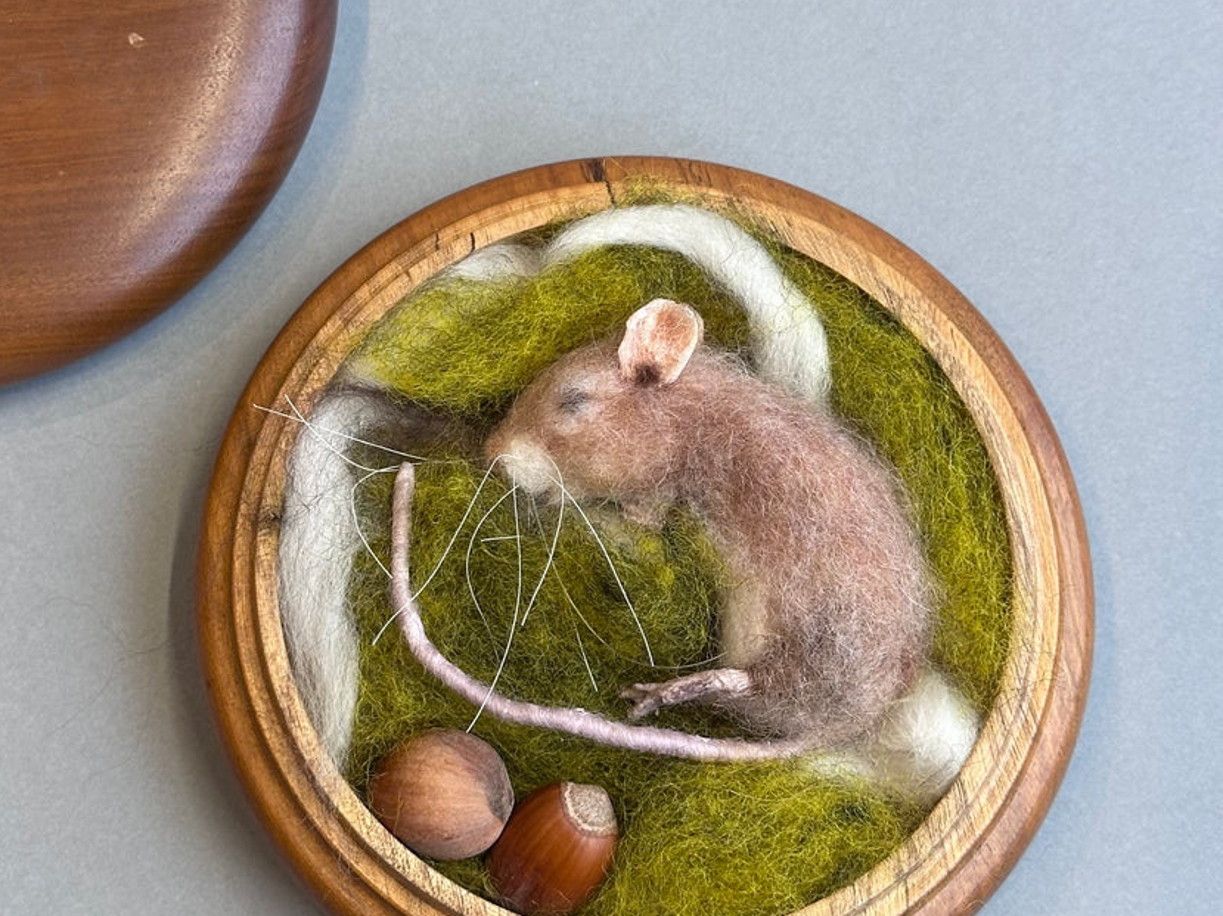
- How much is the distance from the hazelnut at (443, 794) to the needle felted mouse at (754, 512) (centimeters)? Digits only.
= 5.5
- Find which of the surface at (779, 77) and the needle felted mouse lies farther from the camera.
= surface at (779, 77)
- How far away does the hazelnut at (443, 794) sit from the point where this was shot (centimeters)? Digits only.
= 29.9
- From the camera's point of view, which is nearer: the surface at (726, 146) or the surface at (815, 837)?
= surface at (815, 837)
